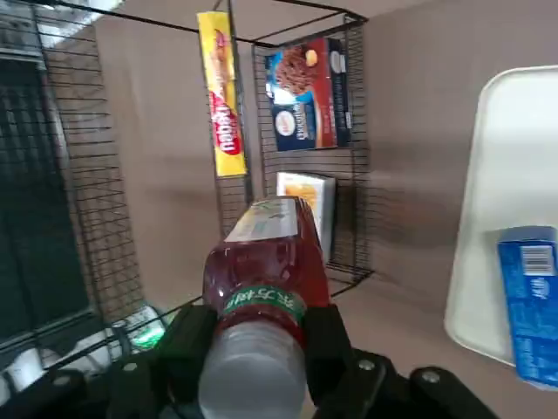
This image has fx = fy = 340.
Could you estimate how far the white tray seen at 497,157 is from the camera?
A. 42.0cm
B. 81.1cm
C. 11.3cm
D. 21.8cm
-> A
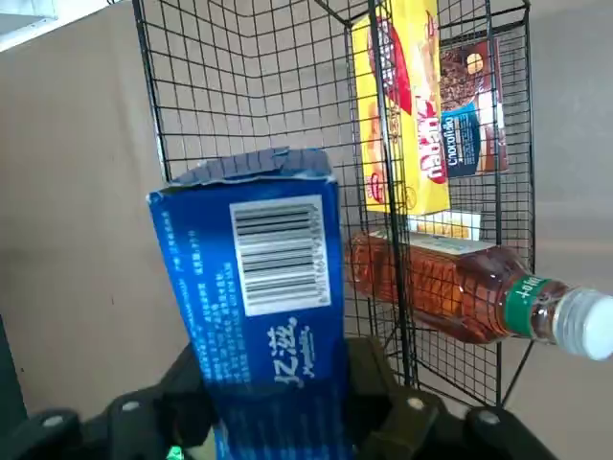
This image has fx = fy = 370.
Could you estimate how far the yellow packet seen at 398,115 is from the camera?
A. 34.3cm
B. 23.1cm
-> A
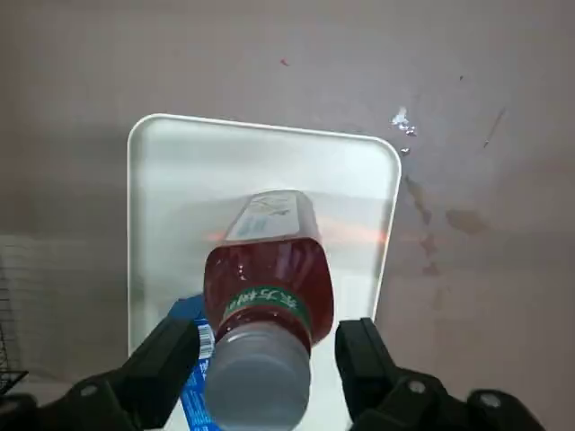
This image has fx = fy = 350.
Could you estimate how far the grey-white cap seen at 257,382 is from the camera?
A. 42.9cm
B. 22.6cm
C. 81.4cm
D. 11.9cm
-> D
